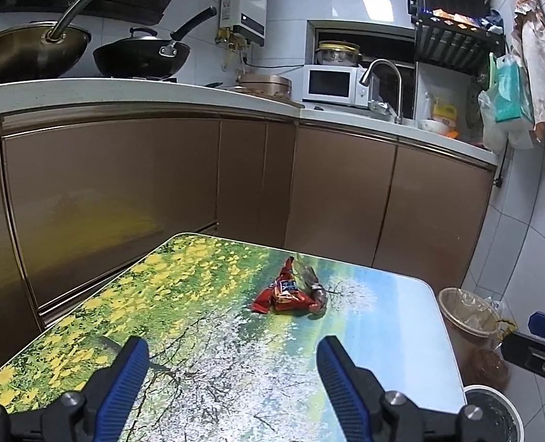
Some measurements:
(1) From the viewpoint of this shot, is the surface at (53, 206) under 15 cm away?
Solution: no
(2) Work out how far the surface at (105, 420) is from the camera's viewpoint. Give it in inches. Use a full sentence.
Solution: Along the camera's viewing axis, the surface at (105, 420) is 2.2 in out.
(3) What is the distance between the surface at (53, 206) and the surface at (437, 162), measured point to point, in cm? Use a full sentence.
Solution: Measured point to point, the surface at (53, 206) and the surface at (437, 162) are 126.1 cm apart.
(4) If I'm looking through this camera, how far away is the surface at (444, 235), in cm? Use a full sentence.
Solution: From where the picture was taken, the surface at (444, 235) is about 111.7 cm away.
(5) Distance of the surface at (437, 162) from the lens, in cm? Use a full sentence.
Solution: The surface at (437, 162) appears at a camera distance of 106.4 cm.
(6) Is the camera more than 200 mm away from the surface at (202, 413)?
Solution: yes
